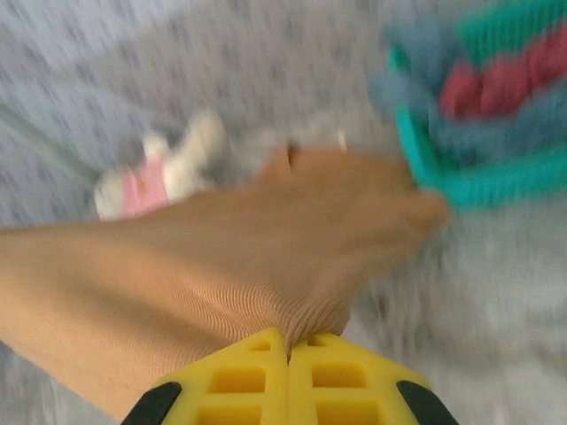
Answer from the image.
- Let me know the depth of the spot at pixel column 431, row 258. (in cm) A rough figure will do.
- The spot at pixel column 431, row 258 sits about 42 cm away.
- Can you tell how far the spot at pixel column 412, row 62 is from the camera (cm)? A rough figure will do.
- Estimated at 46 cm.
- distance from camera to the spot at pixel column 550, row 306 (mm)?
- Depth: 341 mm.
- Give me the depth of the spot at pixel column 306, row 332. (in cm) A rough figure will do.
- Maybe 8 cm.
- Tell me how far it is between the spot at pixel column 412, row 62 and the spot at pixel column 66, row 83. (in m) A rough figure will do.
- About 0.64 m.
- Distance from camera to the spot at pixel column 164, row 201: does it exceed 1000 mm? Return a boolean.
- False
